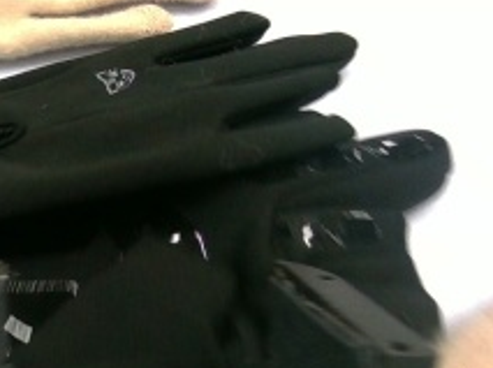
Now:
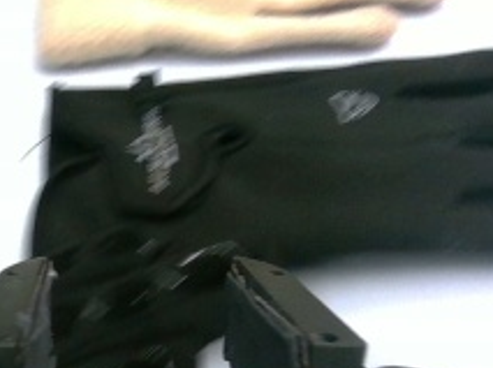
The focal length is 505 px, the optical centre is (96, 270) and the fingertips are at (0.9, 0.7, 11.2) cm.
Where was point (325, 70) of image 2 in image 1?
[90, 56]
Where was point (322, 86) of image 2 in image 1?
[89, 68]
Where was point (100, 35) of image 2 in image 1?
out of view
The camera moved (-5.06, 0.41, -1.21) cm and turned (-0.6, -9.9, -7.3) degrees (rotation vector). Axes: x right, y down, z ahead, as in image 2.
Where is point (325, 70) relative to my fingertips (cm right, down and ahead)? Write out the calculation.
Same point in image 1: (90, 56)
Lens distortion: small
Without the rotation = (90, 56) rotated by (0.6, 9.9, 7.3) degrees = (206, 52)
Shift in x = 206 - 325 = -119 px
Pixels from centre = 206 - 96 = 110 px
Depth = (focal length * move right - pixels from centre * move ahead) / shift = (505 * (-5.06) - 110 * (-1.21)) / (-119) = (-2555.3 - (-133.1)) / (-119) = -2422.2 / (-119) = 20.4 cm
Right of the camera = (x - centre x) * depth / focal length = (325 - 96) * 20.4 / 505 = 9.3 cm
Down from the camera = (y - centre y) * depth / focal length = (70 - 270) * 20.4 / 505 = -8.1 cm
From the fingertips = (right, down, depth) - fingertips = (9.3, -8.1, 20.4) - (0.9, 0.7, 11.2) = (8.4, -8.8, 9.2) cm
Between the fingers? no
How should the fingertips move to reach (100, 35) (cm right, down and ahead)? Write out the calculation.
Same point in image 1: out of view, so can't triangulate
Depth by eye: about 22.7 cm
Right of the camera = (x - centre x) * depth / focal length = (100 - 96) * 22.7 / 505 = 0.2 cm
Down from the camera = (y - centre y) * depth / focal length = (35 - 270) * 22.7 / 505 = -10.6 cm
From the fingertips = (right, down, depth) - fingertips = (0.2, -10.6, 22.7) - (0.9, 0.7, 11.2) = (-0.7, -11.3, 11.5) cm
Between the fingers? no
